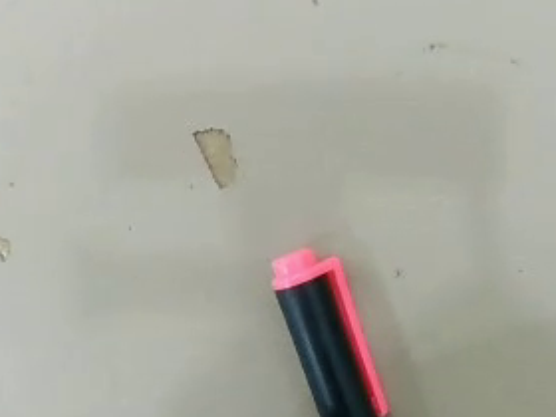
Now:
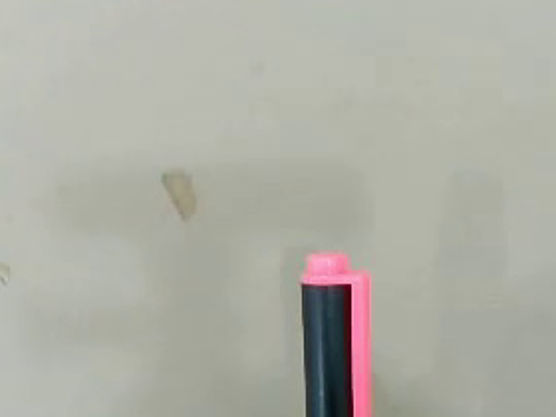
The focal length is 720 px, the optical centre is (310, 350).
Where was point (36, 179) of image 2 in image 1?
[41, 135]
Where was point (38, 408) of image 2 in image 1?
[45, 408]
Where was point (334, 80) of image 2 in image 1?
[417, 15]
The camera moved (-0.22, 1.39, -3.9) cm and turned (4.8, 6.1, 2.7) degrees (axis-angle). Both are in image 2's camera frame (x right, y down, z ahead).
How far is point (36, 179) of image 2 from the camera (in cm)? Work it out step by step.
In image 1: (41, 135)
Lens distortion: too large to triangulate
Depth ≈ 17.8 cm
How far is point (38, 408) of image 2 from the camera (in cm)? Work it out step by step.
In image 1: (45, 408)
Lens distortion: too large to triangulate
Depth ≈ 19.1 cm
